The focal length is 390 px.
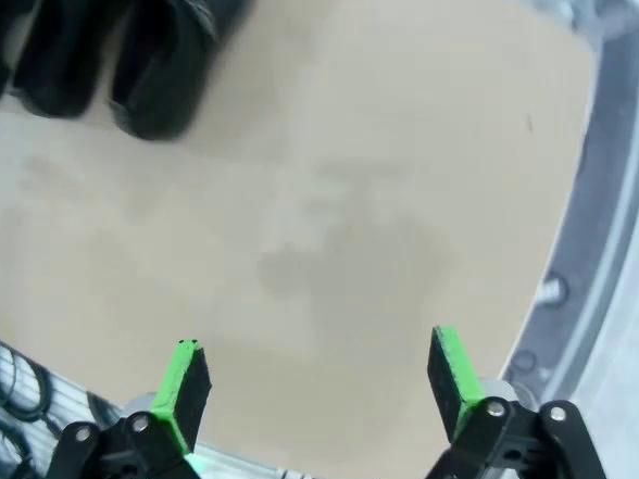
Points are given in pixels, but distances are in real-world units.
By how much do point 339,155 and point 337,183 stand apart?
2.6 centimetres

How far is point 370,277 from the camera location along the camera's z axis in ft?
1.276

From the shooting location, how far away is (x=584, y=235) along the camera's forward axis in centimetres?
129.7

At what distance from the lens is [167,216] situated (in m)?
0.380

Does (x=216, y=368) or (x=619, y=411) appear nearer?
(x=216, y=368)

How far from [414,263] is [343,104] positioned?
171 millimetres

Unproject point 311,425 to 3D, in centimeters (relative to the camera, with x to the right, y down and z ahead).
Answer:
(-0.9, 20.7, 40.7)

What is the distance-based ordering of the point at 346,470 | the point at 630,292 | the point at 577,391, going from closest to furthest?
the point at 346,470 < the point at 630,292 < the point at 577,391

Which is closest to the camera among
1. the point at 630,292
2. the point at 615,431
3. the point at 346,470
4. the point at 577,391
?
the point at 346,470

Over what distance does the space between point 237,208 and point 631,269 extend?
1.587 m

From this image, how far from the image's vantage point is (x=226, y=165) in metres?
0.375

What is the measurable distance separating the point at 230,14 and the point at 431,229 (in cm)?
28.9

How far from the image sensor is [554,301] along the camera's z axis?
4.337 feet

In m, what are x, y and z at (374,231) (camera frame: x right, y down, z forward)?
(0.054, -0.008, 0.383)

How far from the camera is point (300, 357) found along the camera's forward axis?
39.8cm

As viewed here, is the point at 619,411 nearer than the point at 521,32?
No

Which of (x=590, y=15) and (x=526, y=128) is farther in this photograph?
(x=590, y=15)

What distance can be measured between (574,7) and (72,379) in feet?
5.925

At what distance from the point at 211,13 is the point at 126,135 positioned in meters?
0.155

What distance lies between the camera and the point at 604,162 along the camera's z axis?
4.157 feet

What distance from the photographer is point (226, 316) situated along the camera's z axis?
0.392 metres

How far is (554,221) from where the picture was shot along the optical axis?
15.06 inches

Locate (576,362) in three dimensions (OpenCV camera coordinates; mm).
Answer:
(1081, 502, 1348)
